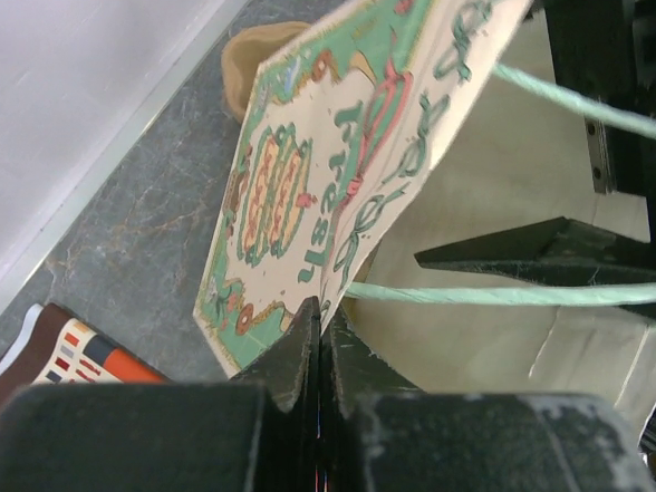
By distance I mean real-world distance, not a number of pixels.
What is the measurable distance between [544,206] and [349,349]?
0.179 m

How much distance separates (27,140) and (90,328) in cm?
17.5

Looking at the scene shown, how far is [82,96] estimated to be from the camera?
403 mm

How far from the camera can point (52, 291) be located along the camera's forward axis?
0.414 m

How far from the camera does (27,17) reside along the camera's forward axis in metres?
0.324

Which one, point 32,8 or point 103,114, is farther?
point 103,114

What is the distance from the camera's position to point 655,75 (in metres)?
0.149

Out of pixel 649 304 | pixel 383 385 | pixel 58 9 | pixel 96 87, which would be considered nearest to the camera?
pixel 383 385

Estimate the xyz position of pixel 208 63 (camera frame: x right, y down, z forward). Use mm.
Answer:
(-130, -198, 473)

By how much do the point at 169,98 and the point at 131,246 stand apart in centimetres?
16.3

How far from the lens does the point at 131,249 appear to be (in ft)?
1.391

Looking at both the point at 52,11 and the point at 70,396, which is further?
the point at 52,11

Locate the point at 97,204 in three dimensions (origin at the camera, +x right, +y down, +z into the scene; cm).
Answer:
(-23.1, -4.1, 43.5)

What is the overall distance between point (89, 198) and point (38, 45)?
146 mm

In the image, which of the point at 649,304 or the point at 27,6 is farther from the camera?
the point at 27,6

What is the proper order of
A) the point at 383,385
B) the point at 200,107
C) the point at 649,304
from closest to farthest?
the point at 383,385, the point at 649,304, the point at 200,107

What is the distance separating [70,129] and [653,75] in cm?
44.3

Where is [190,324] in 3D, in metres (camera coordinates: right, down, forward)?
(-0.129, 0.073, 0.407)

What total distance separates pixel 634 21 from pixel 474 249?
0.100 meters

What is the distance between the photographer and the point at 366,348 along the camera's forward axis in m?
0.099

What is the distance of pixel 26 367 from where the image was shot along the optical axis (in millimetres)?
395

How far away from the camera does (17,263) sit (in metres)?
0.421

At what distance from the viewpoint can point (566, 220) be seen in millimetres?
195
